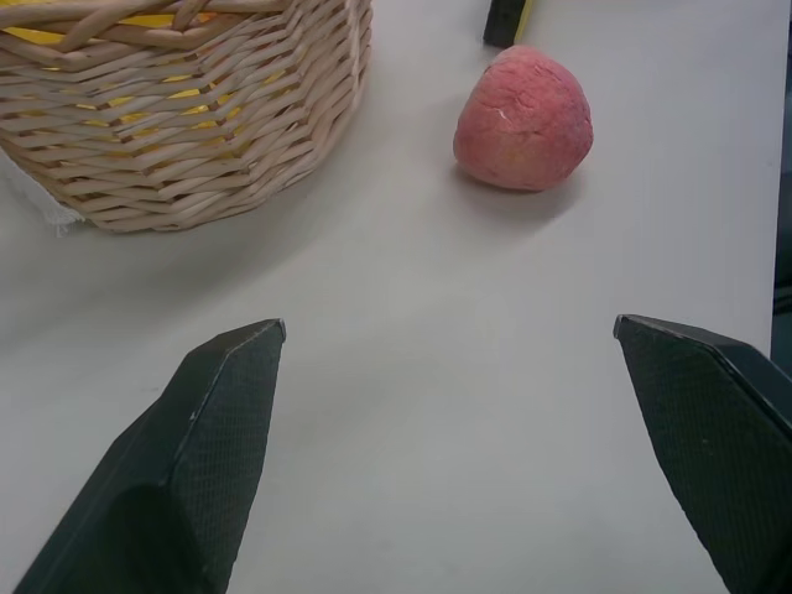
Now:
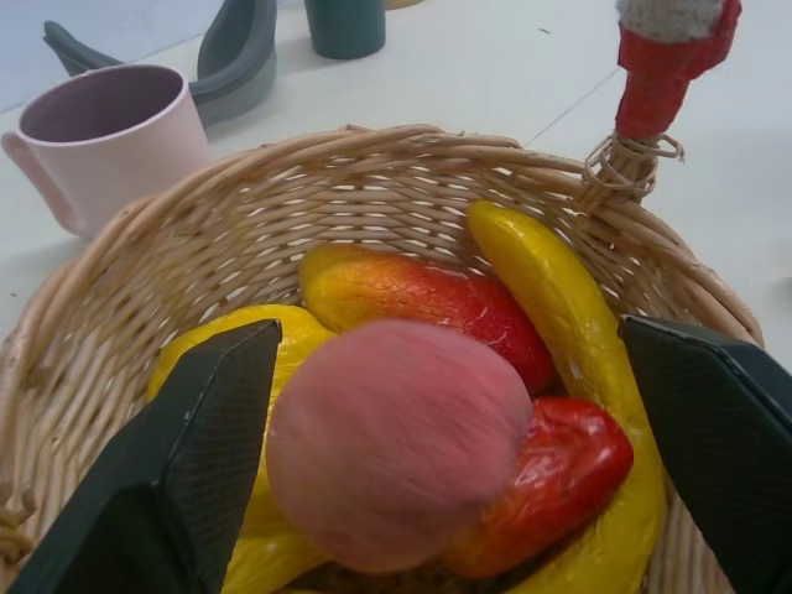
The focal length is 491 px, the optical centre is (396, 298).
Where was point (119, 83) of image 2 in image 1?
out of view
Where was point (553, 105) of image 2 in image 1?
out of view
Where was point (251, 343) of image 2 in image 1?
on the gripper
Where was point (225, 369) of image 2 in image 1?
on the gripper
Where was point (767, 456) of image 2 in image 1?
on the gripper
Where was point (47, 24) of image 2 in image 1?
out of view
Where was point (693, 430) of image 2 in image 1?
on the gripper
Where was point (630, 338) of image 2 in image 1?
on the gripper
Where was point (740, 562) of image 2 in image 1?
on the gripper
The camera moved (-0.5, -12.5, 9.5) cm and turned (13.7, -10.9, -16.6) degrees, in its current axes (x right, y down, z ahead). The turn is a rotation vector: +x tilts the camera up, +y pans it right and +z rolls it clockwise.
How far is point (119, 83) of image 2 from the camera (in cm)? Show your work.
In image 1: out of view, so can't triangulate
Estimated depth ≈ 28.2 cm
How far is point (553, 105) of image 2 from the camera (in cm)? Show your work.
In image 1: out of view, so can't triangulate
Estimated depth ≈ 38.9 cm
